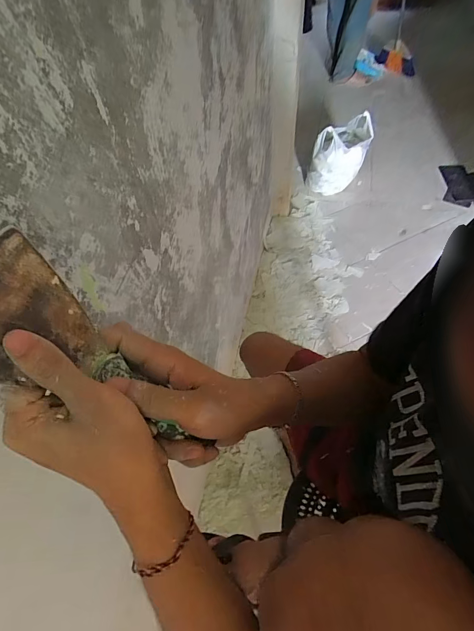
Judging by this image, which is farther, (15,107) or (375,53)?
(375,53)

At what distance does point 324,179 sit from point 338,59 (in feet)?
3.297

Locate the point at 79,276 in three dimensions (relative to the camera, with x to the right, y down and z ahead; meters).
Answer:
(-0.143, -0.035, 0.315)

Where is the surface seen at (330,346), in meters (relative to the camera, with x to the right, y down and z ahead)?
(0.333, 0.110, 1.238)

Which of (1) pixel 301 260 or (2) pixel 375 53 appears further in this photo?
(2) pixel 375 53

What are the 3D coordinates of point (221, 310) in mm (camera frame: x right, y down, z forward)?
(-40, -14, 896)

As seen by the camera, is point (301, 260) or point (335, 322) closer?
point (335, 322)

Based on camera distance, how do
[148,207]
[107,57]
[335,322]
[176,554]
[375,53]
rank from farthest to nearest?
1. [375,53]
2. [335,322]
3. [148,207]
4. [107,57]
5. [176,554]

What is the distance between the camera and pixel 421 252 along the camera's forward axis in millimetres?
1418

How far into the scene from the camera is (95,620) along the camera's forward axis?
63.5cm

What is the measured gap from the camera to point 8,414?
0.650ft

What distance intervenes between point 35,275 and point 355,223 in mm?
1537

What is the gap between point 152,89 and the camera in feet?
1.279

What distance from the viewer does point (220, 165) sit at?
27.81 inches

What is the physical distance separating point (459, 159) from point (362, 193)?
0.505m

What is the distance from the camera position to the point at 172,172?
0.476 m

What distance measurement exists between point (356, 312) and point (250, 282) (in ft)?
1.350

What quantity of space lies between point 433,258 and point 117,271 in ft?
4.463

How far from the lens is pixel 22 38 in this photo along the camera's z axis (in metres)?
0.224

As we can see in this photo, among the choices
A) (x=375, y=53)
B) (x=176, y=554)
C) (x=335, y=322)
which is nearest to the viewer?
(x=176, y=554)

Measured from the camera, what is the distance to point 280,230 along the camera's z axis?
1.534 meters

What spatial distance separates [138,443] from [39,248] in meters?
0.167

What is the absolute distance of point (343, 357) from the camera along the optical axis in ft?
1.419
